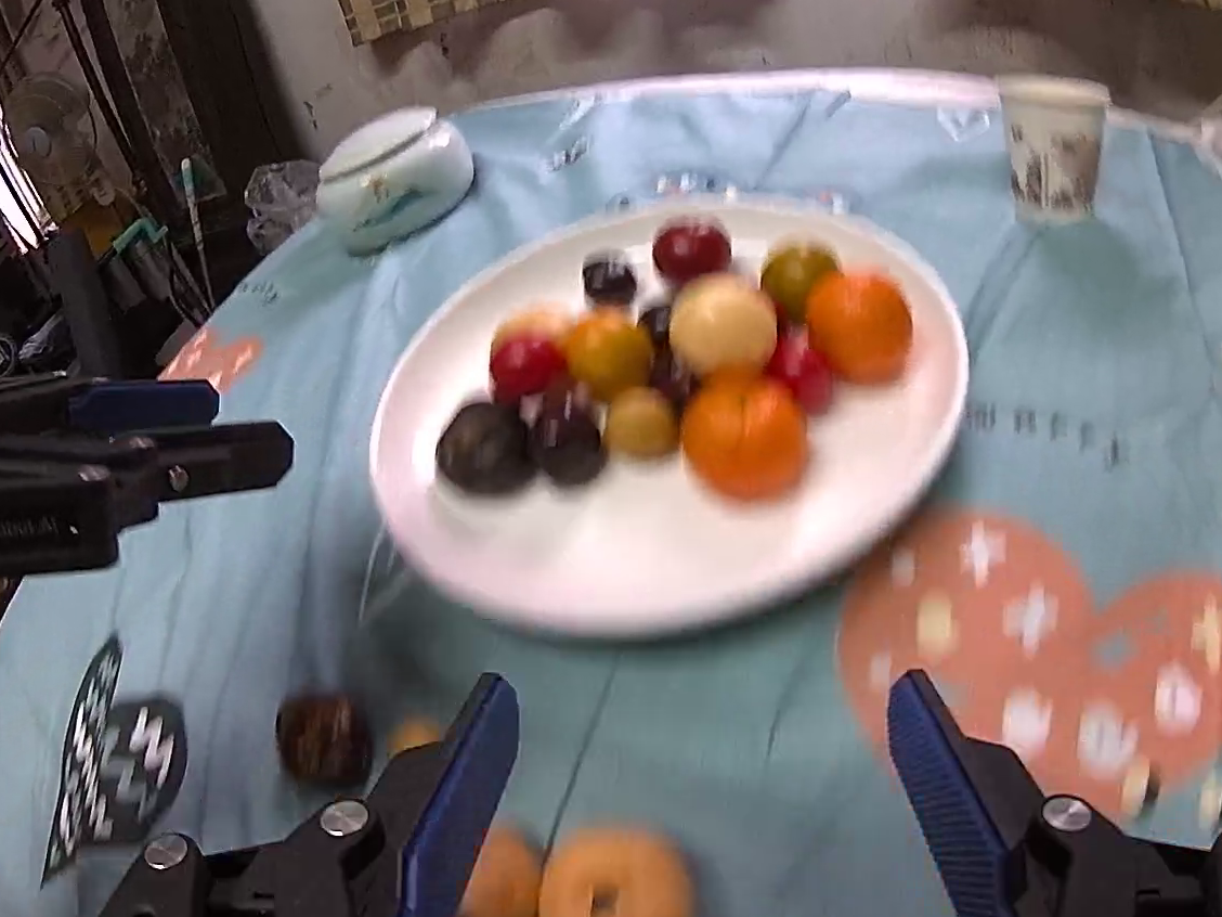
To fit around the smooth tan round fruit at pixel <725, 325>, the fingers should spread 3.9 cm.
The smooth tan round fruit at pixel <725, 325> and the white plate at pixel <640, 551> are 8.6 cm apart.
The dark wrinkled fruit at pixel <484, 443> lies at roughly 25.4 cm from the camera.
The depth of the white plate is 24.0 cm.
